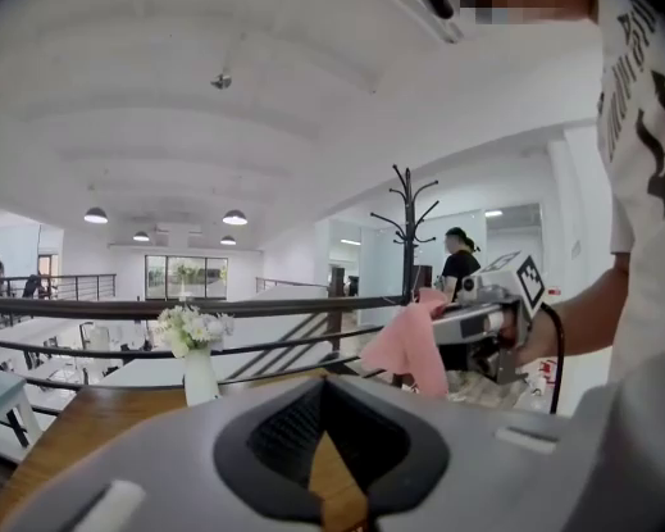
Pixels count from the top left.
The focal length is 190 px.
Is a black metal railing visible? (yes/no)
Yes.

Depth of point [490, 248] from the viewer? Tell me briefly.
Roughly 9.5 ft.

